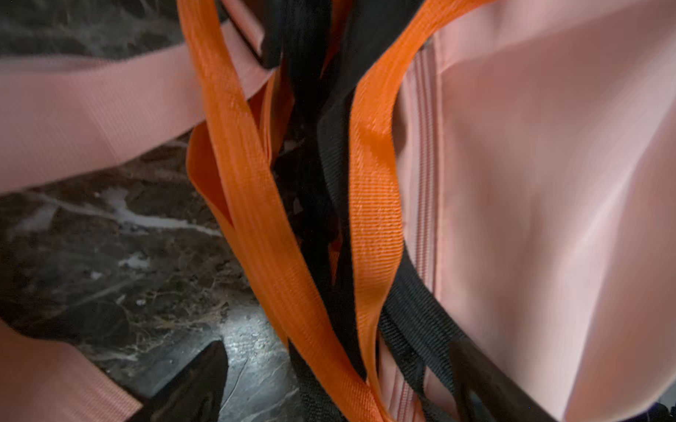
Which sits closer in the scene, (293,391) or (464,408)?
(464,408)

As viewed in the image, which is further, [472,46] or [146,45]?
[146,45]

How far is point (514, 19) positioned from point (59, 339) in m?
0.236

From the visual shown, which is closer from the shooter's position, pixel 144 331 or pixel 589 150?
pixel 589 150

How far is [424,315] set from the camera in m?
0.120

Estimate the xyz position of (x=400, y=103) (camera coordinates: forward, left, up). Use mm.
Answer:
(125, -31, 51)

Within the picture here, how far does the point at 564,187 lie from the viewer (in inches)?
3.52

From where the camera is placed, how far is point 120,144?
107 mm

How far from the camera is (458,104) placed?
11.7cm

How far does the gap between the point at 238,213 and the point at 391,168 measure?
6.7 centimetres

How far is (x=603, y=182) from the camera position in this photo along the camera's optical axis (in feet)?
0.281

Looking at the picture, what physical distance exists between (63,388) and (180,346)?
0.048 metres

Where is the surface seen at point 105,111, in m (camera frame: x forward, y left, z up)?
(0.105, 0.099, 0.039)

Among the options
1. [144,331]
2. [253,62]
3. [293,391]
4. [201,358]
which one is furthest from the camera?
[293,391]

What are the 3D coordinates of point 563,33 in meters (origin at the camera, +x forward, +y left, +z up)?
(0.089, -0.080, 0.059)

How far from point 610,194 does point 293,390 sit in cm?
18.8

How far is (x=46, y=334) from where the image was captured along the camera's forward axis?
0.113m

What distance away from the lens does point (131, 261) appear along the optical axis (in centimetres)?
12.9

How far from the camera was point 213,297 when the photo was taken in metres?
0.145

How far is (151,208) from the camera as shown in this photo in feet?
0.438

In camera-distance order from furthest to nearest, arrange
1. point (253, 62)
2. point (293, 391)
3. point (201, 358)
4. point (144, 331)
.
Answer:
point (293, 391), point (144, 331), point (253, 62), point (201, 358)

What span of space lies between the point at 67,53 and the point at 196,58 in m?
0.090

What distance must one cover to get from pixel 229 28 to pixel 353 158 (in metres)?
0.071
